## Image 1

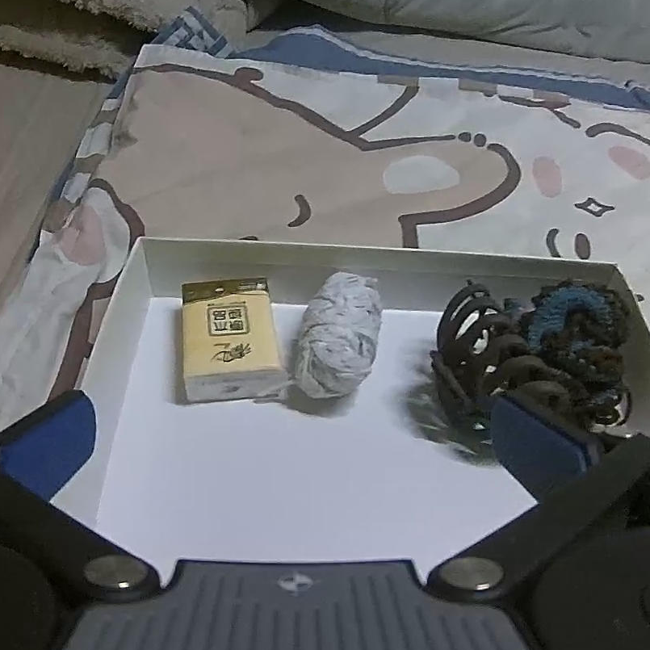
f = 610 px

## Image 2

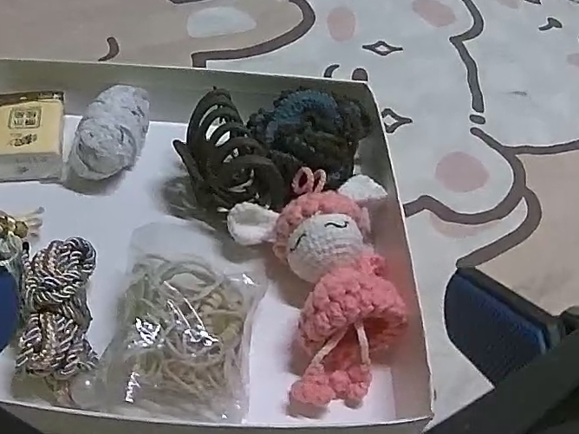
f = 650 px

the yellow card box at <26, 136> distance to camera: 43.6 cm
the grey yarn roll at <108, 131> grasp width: 4.8 cm
